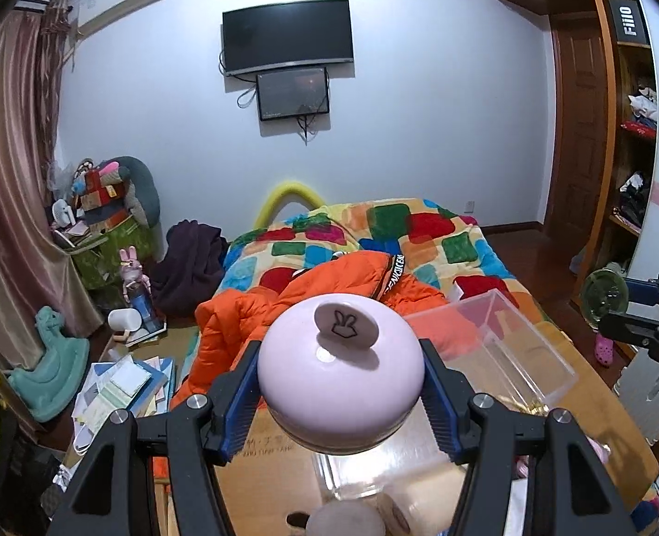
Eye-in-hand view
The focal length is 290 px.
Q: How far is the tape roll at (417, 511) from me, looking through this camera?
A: about 16.1 cm
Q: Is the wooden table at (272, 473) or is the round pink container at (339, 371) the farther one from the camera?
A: the wooden table
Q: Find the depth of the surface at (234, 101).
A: about 139.4 cm
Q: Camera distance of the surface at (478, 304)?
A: about 31.4 cm
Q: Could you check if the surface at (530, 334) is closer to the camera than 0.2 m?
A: no
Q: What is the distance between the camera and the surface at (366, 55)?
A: about 135.3 cm
